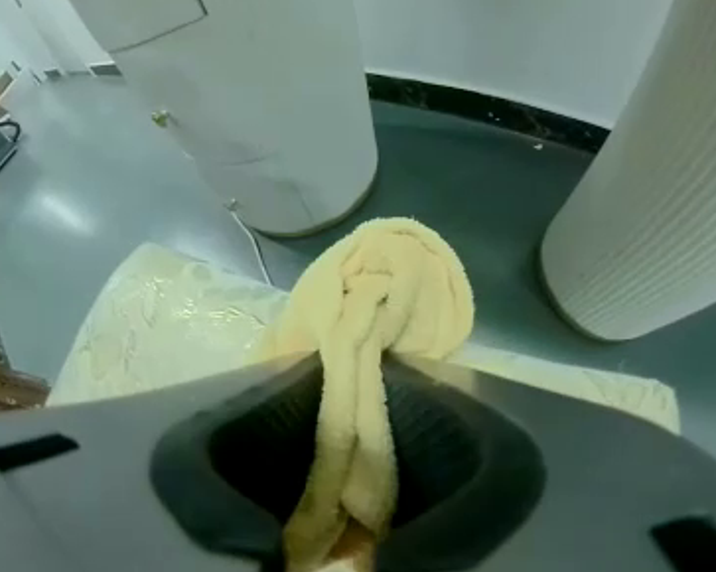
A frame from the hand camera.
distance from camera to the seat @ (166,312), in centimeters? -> 14.7
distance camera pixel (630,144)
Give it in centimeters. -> 25.3
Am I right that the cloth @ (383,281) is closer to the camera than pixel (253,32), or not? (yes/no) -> Yes.
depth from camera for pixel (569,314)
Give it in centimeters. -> 48.2
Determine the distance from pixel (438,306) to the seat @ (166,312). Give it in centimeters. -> 13.7
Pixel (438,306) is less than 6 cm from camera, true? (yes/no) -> No.
